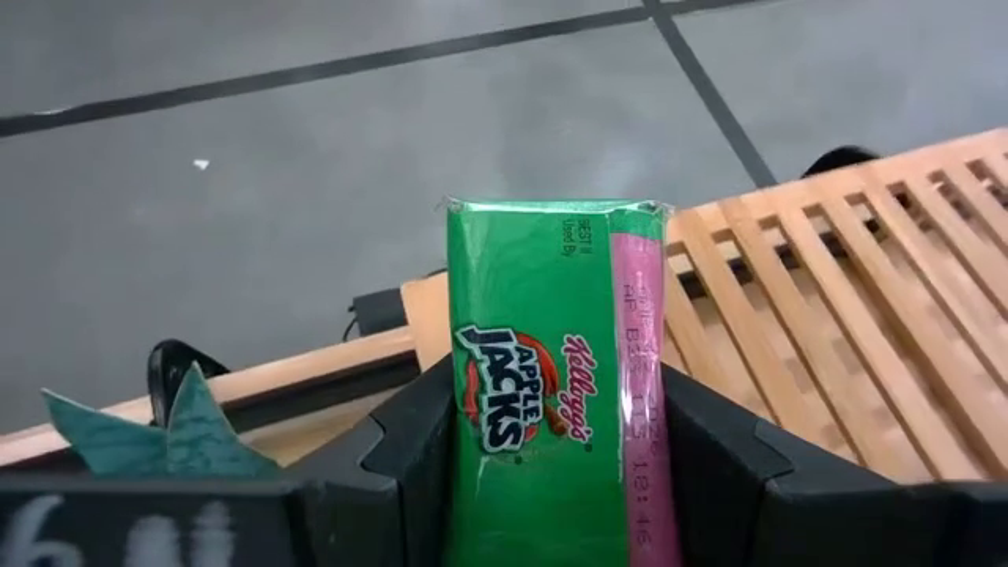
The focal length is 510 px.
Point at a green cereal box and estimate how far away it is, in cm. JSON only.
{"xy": [561, 485], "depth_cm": 7.1}
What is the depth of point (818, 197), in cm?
26.4
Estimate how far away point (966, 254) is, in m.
0.254
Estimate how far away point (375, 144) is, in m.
1.523
